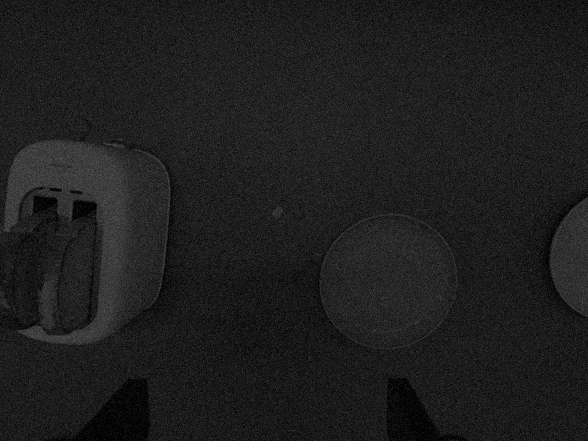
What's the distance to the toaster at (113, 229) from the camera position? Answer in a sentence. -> The camera sees the toaster at (113, 229) at a depth of 42.7 cm.
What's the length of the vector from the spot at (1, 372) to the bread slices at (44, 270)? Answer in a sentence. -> Between the spot at (1, 372) and the bread slices at (44, 270), the distance is 37.9 cm.
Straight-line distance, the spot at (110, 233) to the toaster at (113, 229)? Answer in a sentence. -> distance from the spot at (110, 233) to the toaster at (113, 229) is roughly 0.5 cm
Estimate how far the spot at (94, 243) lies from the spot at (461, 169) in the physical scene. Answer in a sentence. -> The direct distance between the spot at (461, 169) and the spot at (94, 243) works out to 48.9 cm.
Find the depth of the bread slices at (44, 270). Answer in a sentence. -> The bread slices at (44, 270) lie at roughly 35.7 cm from the camera.
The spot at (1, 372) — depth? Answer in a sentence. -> The distance between the lens and the spot at (1, 372) is 60.2 cm.
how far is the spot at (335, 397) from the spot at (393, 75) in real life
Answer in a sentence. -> Taking depth into account, the spot at (393, 75) and the spot at (335, 397) are 48.2 cm apart.
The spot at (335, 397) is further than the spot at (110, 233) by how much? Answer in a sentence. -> Relative to the camera, the spot at (335, 397) is deeper than the spot at (110, 233) by 18.5 cm.
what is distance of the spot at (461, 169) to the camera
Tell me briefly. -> The depth at the spot at (461, 169) is 58.6 cm.
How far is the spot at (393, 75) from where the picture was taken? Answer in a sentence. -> The z-distance from the camera to the spot at (393, 75) is 57.3 cm.
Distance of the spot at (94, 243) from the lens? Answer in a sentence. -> By my estimate, the spot at (94, 243) is 42.6 cm from the camera.
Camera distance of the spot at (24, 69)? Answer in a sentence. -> The camera sees the spot at (24, 69) at a depth of 56.5 cm.
